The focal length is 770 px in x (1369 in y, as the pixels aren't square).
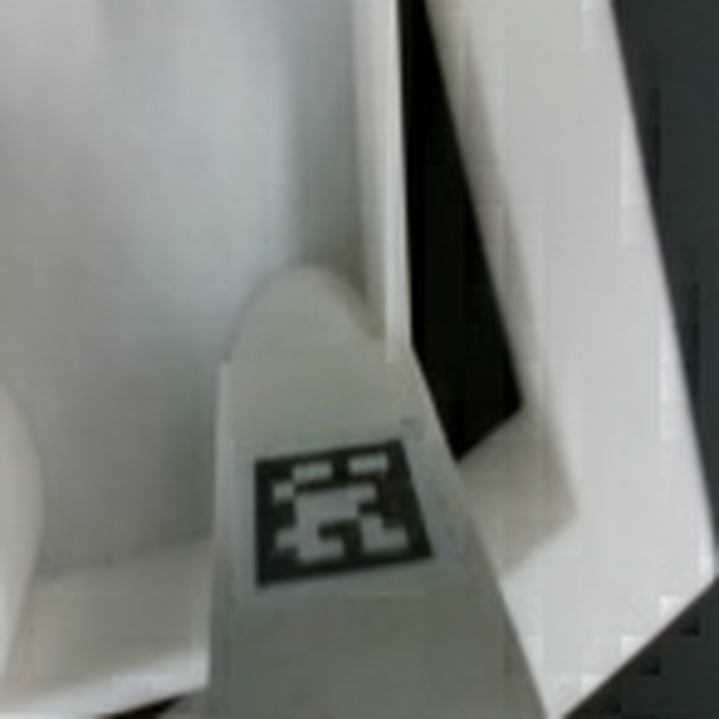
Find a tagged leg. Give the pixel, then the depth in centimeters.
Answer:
(344, 516), 9.4 centimeters

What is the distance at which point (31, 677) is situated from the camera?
0.130 m

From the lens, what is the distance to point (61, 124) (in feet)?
0.448

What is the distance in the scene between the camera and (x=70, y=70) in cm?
13.5

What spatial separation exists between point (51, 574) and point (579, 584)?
0.332ft

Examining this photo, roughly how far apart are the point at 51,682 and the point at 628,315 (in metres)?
0.106

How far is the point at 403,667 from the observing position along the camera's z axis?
7.6 centimetres

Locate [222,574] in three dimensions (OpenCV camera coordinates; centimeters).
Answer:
(-1.6, 1.4, 8.8)

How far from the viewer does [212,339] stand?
147 mm

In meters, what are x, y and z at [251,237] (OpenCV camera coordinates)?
(-0.020, -0.013, 0.145)

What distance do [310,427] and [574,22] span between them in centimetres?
5.9

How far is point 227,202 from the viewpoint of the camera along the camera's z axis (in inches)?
5.63

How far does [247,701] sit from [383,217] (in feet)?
0.193

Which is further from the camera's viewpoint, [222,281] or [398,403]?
[222,281]

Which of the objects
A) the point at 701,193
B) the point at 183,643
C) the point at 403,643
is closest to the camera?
the point at 403,643

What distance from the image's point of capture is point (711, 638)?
0.178 meters

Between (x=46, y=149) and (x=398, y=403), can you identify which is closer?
(x=398, y=403)

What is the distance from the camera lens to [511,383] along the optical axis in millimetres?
160
